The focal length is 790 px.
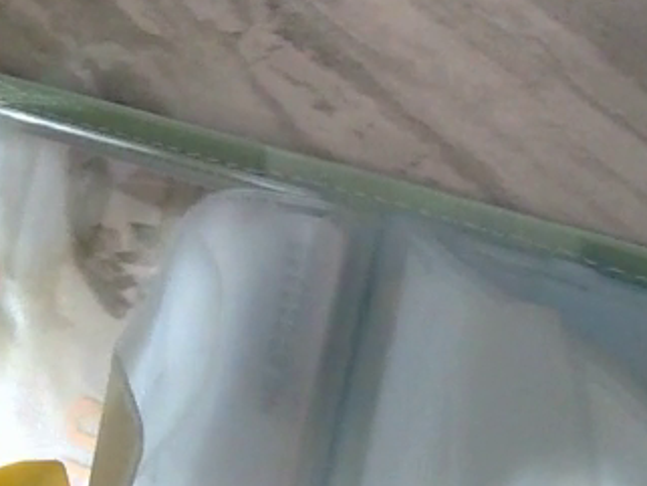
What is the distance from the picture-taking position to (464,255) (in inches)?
4.01

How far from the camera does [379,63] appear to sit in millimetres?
103

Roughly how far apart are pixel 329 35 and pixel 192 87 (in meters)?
0.023

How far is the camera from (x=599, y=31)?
9.2 cm

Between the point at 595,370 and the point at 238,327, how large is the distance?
4.5cm

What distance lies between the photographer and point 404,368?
99 mm

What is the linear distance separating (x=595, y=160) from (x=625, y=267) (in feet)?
0.044

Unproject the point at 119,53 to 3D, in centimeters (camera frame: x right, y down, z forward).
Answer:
(-3.1, -2.9, 11.7)

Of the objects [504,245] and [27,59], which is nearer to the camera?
[504,245]

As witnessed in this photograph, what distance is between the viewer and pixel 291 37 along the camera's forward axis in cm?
10.7

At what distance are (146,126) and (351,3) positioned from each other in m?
0.036

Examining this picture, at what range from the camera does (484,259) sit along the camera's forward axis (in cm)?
10.1

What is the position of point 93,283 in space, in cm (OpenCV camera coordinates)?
(-3.6, 0.6, 12.3)

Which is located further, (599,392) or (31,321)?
(31,321)

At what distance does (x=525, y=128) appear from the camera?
98mm

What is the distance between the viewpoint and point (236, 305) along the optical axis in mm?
104

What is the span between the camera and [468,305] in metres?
0.096

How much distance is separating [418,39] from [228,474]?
0.203ft

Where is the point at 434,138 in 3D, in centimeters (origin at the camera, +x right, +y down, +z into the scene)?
(1.4, -1.4, 10.2)
